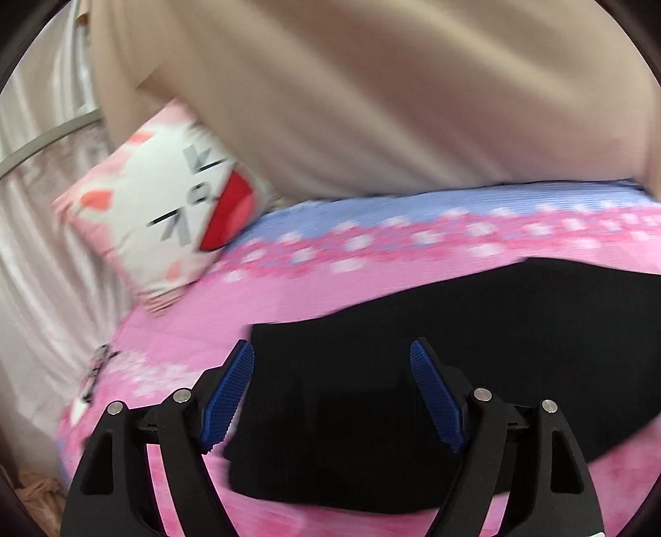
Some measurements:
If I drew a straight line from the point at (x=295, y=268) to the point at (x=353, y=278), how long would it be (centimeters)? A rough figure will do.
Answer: 10 centimetres
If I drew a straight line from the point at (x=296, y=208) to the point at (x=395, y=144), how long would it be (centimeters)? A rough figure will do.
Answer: 25 centimetres
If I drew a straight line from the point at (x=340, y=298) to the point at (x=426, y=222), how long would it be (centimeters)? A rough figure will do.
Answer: 19 centimetres
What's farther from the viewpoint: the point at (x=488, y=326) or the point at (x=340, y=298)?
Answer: the point at (x=340, y=298)
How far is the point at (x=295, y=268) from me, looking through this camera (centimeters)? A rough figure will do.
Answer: 37 centimetres
